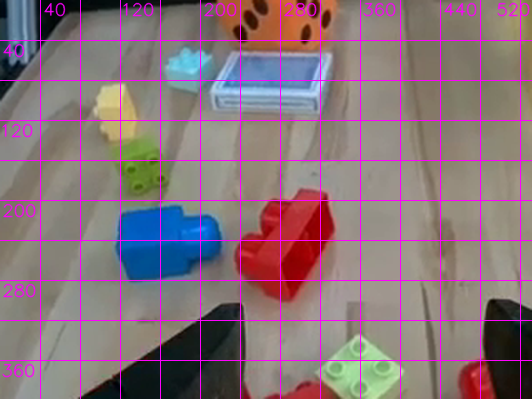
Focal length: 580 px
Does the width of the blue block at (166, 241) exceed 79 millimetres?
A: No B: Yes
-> A
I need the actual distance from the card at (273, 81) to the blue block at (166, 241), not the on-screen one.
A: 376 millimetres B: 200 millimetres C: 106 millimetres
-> B
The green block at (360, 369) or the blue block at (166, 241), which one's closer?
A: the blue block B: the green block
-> B
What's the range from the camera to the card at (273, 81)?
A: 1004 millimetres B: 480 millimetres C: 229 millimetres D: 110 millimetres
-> B
